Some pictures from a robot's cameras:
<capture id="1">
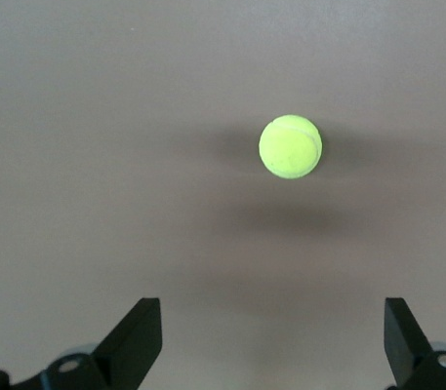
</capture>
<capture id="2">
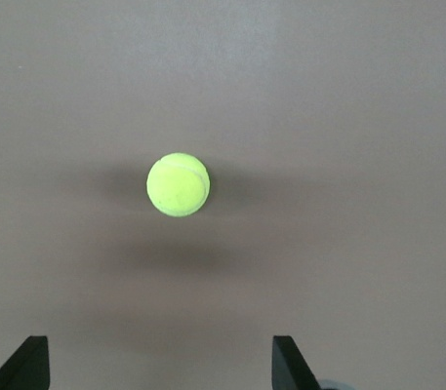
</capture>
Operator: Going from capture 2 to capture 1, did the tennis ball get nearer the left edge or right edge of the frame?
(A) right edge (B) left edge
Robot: A
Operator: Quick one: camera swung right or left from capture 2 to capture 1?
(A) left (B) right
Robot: A
